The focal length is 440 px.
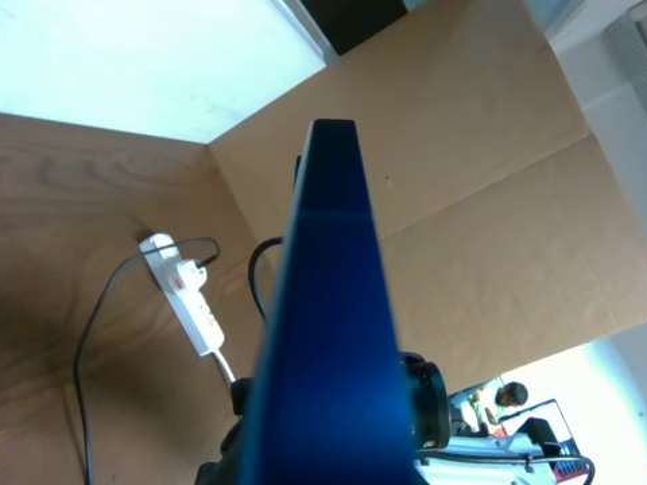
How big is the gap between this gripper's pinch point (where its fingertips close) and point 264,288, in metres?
0.94

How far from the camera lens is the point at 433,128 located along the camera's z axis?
3.107 feet

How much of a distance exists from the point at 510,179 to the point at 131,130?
0.77 metres

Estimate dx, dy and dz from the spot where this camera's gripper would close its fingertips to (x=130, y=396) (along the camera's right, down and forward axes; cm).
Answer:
(-23.8, 15.7, 44.1)

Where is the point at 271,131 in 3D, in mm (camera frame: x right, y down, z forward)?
(-124, -265, 1046)

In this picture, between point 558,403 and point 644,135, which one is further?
point 558,403

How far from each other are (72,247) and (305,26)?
540mm

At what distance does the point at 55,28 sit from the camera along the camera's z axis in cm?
47.5

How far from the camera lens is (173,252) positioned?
0.71m

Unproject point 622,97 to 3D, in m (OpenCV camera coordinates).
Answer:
(2.042, -0.991, 2.969)

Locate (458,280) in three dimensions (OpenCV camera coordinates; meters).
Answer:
(0.308, 0.088, 0.997)

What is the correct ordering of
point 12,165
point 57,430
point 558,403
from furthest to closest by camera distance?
point 558,403, point 12,165, point 57,430

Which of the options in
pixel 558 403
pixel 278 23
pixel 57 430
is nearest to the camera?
pixel 57 430

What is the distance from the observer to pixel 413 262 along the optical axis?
1019mm

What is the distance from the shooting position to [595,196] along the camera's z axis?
888 millimetres

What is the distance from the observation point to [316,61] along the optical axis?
0.93m

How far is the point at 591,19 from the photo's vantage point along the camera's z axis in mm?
2552

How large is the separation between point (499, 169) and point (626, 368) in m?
3.16

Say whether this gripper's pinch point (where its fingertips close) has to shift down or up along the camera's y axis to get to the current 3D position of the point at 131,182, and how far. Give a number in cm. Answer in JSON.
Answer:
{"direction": "up", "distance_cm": 13.7}

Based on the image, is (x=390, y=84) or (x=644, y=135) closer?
(x=390, y=84)

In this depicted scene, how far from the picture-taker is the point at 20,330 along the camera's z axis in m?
0.45

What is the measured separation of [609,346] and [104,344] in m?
3.68

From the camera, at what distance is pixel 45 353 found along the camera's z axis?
0.46 m

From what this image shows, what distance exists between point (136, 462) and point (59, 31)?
49.6cm

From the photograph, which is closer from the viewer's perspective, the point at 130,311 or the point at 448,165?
the point at 130,311

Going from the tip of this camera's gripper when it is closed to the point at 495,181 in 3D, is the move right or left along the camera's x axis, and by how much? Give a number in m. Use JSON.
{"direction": "right", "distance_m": 0.369}

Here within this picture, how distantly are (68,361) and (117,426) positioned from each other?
0.09 metres
